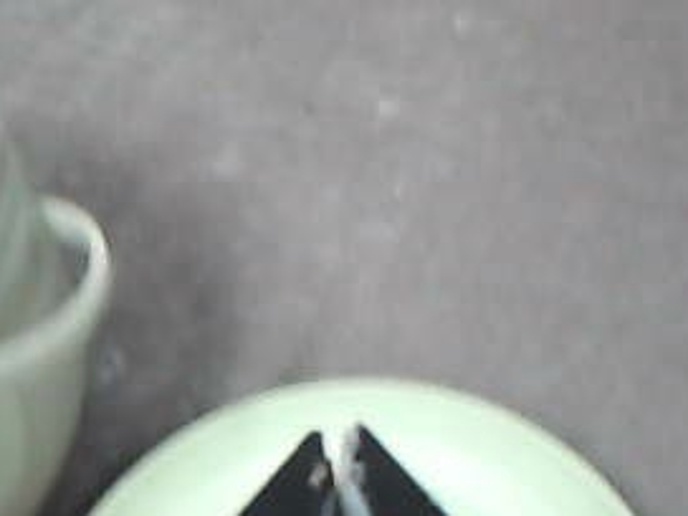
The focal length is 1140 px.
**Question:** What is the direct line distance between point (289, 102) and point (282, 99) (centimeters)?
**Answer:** 0.5 centimeters

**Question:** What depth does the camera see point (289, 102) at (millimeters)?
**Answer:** 581 millimeters

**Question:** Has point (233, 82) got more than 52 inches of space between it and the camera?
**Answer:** No

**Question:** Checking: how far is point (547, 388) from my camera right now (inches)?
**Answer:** 17.6 inches

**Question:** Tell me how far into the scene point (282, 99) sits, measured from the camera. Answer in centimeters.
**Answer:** 58.3 centimeters

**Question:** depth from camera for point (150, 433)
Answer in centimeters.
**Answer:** 44.2 centimeters

